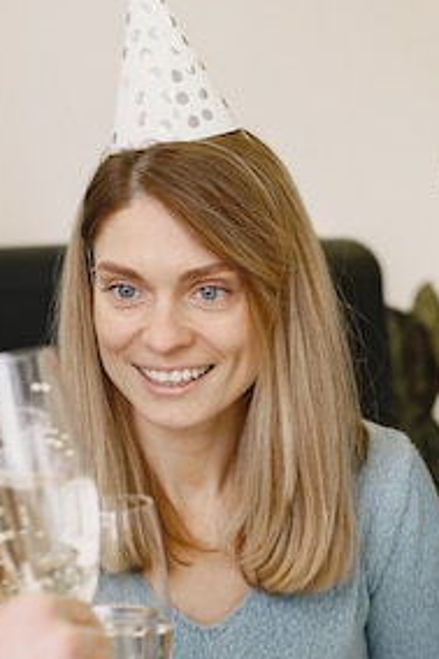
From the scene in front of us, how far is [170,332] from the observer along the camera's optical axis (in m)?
1.98

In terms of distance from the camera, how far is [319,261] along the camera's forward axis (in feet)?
7.01

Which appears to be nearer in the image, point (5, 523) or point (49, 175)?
point (5, 523)

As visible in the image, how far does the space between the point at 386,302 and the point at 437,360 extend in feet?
0.53

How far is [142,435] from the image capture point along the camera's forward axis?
2121 mm

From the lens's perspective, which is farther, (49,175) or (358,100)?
(358,100)

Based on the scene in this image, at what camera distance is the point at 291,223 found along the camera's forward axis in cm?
209

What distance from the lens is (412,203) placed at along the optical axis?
4191 millimetres

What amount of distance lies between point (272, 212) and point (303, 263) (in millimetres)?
71

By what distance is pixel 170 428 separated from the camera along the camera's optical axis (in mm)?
2059

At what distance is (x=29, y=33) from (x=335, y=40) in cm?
86

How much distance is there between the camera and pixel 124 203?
6.74ft

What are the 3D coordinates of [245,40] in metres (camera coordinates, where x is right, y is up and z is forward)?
(0.05, 0.54, 3.80)

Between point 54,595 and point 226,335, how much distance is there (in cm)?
91

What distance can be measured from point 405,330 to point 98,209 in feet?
6.77

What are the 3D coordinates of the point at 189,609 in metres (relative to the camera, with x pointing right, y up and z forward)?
(-0.03, -0.28, 2.01)

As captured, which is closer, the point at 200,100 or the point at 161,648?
the point at 161,648

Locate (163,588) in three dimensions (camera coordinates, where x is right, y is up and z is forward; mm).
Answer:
(-40, -186, 1428)

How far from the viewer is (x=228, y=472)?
83.8 inches

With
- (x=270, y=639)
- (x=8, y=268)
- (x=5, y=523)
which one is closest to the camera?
(x=5, y=523)

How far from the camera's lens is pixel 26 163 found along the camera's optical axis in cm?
335

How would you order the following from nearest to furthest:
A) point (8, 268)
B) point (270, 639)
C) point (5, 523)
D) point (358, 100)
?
point (5, 523) < point (270, 639) < point (8, 268) < point (358, 100)

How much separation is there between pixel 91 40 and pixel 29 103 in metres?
0.18
